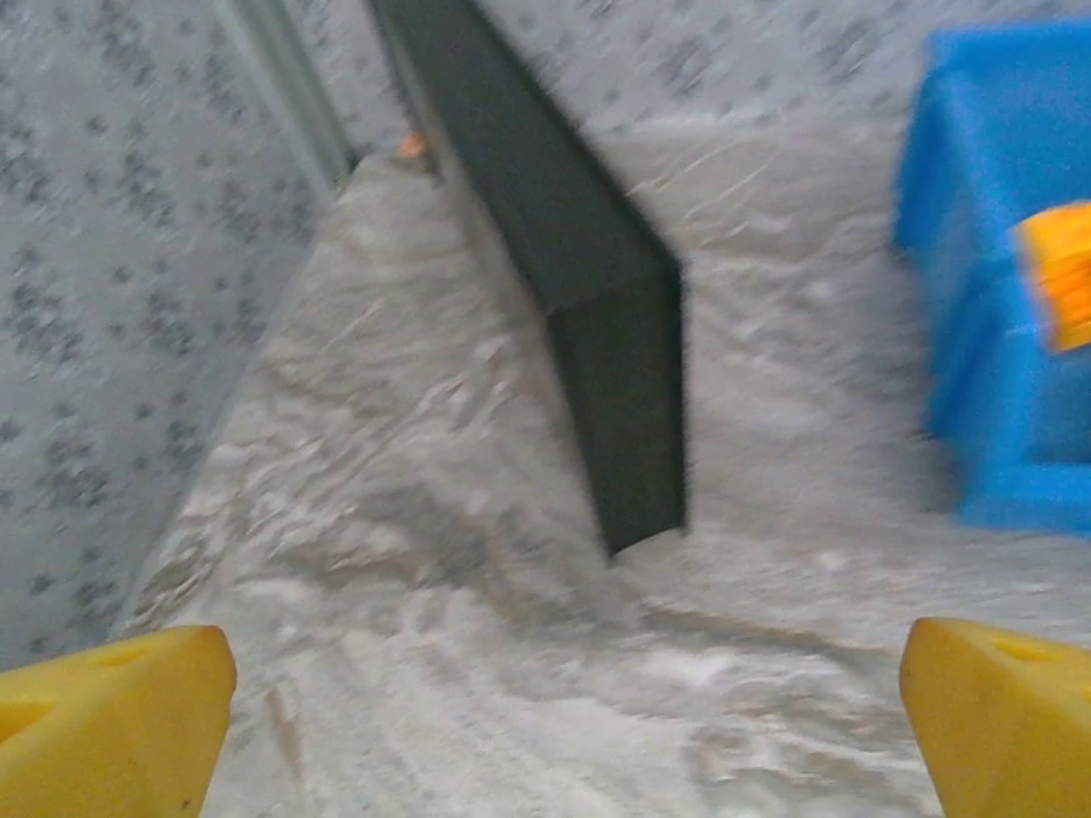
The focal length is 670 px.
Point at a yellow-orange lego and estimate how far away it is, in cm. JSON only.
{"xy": [1054, 234], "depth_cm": 34.2}
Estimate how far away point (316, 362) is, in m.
0.44
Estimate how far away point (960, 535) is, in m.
0.30
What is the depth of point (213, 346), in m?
0.49
